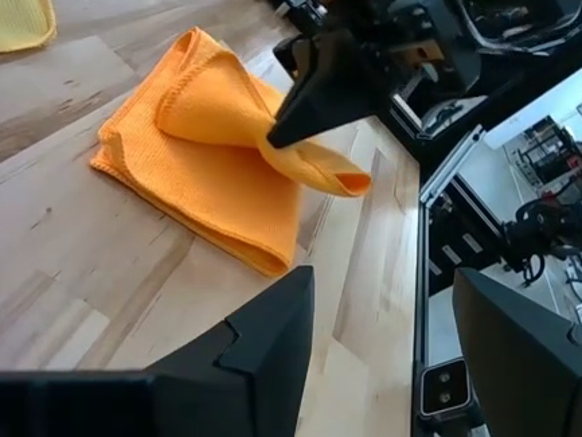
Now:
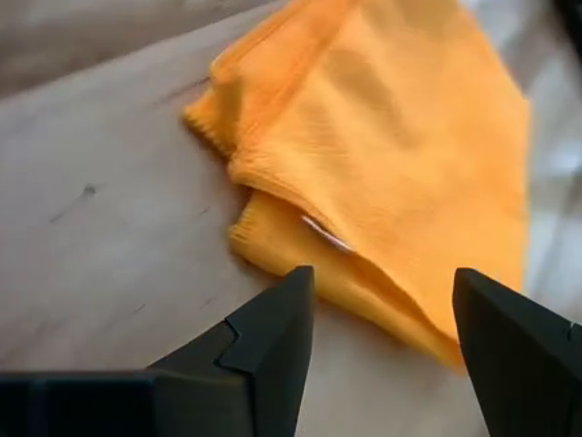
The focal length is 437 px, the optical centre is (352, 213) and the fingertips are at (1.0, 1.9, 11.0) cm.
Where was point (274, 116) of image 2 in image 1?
[143, 155]
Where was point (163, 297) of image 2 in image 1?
[108, 260]
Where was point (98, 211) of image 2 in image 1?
[58, 220]
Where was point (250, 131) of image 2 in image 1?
[135, 164]
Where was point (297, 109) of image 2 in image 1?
[155, 150]
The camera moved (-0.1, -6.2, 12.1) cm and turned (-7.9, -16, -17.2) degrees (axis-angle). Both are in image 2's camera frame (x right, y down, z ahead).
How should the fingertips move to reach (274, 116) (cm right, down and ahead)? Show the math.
Match in image 1: (143, 155)
Lens distortion: small
Corrected for the turn = (143, 155) rotated by (7.9, 16, 17.2) degrees = (306, 60)
Disparity in y = 60 - 116 = -56 px
Pixels from centre = 60 - 213 = -153 px
Depth = (focal length * move down - pixels from centre * move ahead) / disparity = (437 * (-6.2) - (-153) * 12.1) / (-56) = (-2709.4 - (-1851.3)) / (-56) = -858.1 / (-56) = 15.3 cm
Right of the camera = (x - centre x) * depth / focal length = (274 - 352) * 15.3 / 437 = -2.7 cm
Down from the camera = (y - centre y) * depth / focal length = (116 - 213) * 15.3 / 437 = -3.4 cm
From the fingertips = (right, down, depth) - fingertips = (-2.7, -3.4, 15.3) - (1.0, 1.9, 11.0) = (-3.7, -5.3, 4.3) cm
Would closing now pinch that exact spot? no
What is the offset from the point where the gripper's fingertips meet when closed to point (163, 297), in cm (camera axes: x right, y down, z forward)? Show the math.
Match in image 1: (108, 260)
Lens distortion: small
Corrected for the turn = (108, 260) rotated by (7.9, 16, 17.2) degrees = (253, 149)
Disparity in y = 149 - 297 = -148 px
Pixels from centre = 149 - 213 = -64 px
Depth = (focal length * move down - pixels from centre * move ahead) / disparity = (437 * (-6.2) - (-64) * 12.1) / (-148) = (-2709.4 - (-774.4)) / (-148) = -1935 / (-148) = 13.1 cm
Right of the camera = (x - centre x) * depth / focal length = (163 - 352) * 13.1 / 437 = -5.7 cm
Down from the camera = (y - centre y) * depth / focal length = (297 - 213) * 13.1 / 437 = 2.5 cm
From the fingertips = (right, down, depth) - fingertips = (-5.7, 2.5, 13.1) - (1.0, 1.9, 11.0) = (-6.7, 0.6, 2.1) cm
Would closing now pinch that exact spot? no
